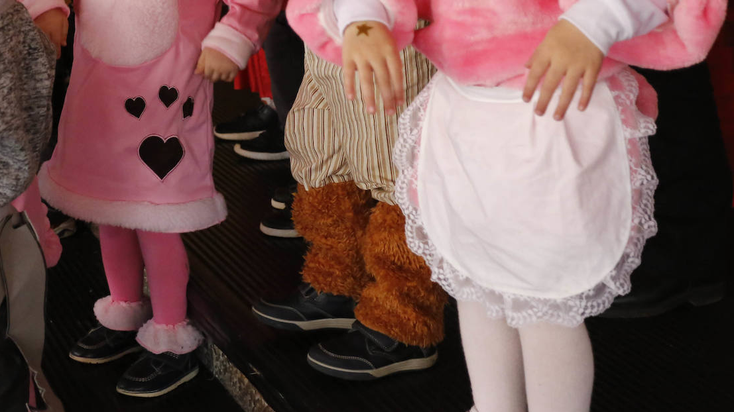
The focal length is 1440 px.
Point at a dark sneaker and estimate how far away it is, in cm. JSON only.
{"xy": [368, 356], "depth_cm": 197.7}
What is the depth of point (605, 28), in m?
1.638
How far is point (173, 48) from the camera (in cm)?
202.4
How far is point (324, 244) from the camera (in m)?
2.030
